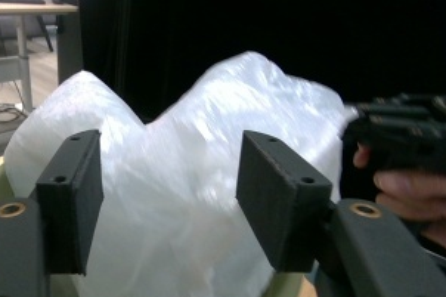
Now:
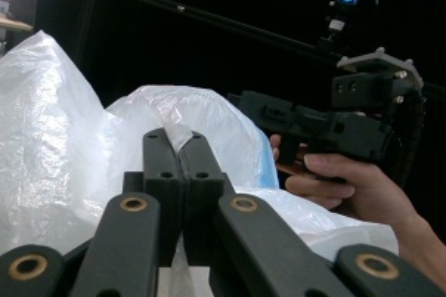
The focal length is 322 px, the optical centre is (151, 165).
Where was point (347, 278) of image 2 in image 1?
on the gripper
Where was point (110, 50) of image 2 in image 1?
[156, 17]
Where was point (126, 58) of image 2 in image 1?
[173, 21]
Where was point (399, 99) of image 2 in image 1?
out of view
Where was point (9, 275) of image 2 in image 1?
on the gripper
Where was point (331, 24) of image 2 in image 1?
out of view
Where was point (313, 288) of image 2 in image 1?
on the gripper
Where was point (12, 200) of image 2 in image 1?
hidden
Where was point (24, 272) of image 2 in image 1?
on the gripper
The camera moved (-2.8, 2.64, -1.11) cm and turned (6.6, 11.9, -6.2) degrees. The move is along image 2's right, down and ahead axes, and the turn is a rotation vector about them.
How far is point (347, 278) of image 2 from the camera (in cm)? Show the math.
In image 1: it moves with the camera, so can't triangulate
Depth by eye ≈ 5.6 cm
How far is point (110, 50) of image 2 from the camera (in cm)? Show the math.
In image 1: (156, 17)
Lens distortion: small
Without the rotation = (156, 17) rotated by (-6.6, -11.9, 6.2) degrees = (103, 56)
Parallax in x = 103 - 110 = -7 px, too small to triangulate
Depth by eye ≈ 162.8 cm
